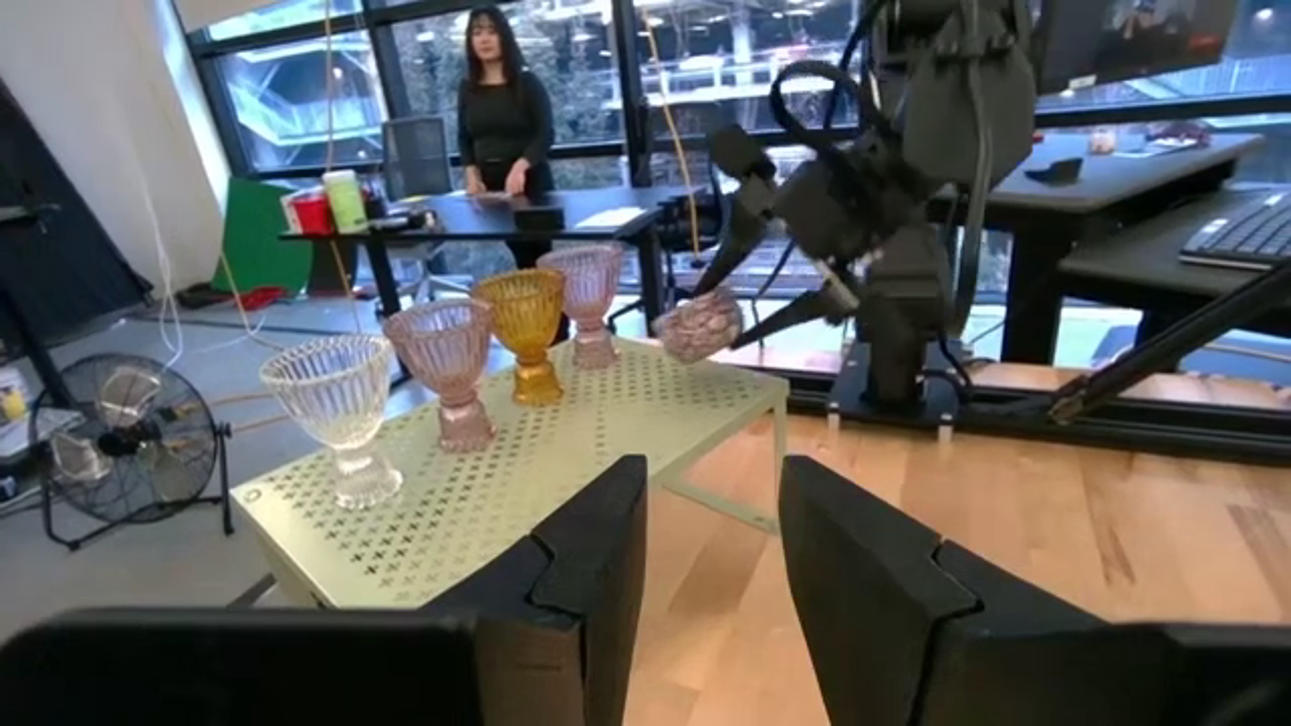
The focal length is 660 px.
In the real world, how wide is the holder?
~0.042 metres

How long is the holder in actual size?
~0.060 metres

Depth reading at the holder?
~0.464 metres

